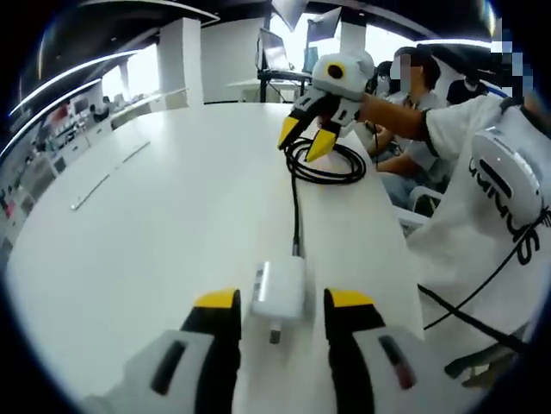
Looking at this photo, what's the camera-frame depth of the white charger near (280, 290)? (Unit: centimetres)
roughly 10.9 cm
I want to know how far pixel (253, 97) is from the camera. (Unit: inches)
roughly 74.7 in
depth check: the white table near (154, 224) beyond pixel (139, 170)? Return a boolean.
false
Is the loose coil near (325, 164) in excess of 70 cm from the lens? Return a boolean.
false
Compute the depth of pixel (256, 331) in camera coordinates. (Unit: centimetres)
roughly 11.7 cm
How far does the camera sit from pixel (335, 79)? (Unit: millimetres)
roughly 199 mm
